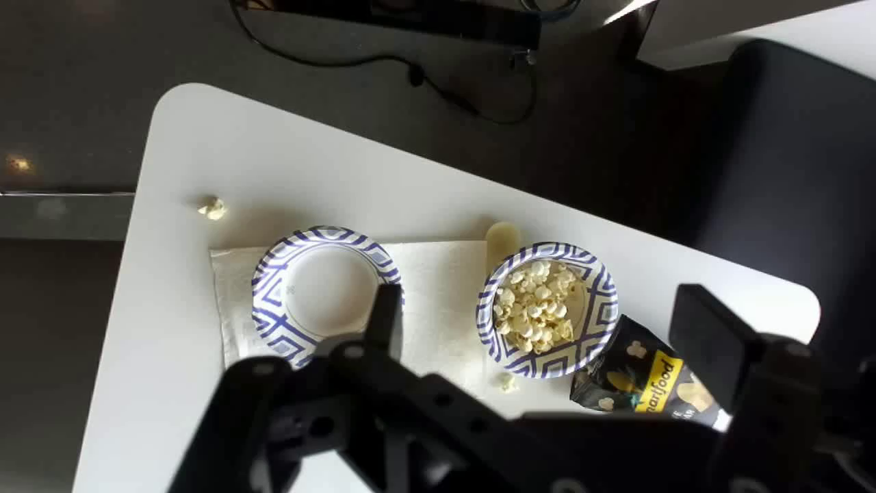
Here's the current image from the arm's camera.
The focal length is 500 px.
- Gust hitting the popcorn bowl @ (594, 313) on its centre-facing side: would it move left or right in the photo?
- Right
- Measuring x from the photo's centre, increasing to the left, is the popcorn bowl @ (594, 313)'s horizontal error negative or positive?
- Negative
